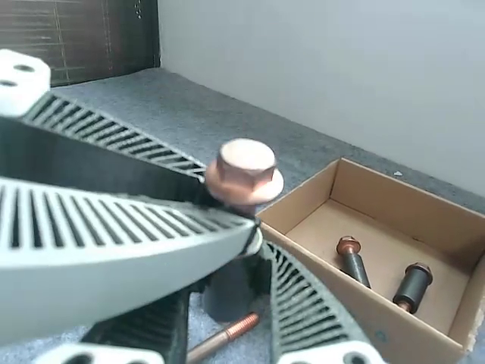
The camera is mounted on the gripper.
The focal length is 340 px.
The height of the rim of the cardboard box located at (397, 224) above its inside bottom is 5.2 cm.
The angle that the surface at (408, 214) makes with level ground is 87°.
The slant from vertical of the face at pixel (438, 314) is 89°.
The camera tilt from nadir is 57°.
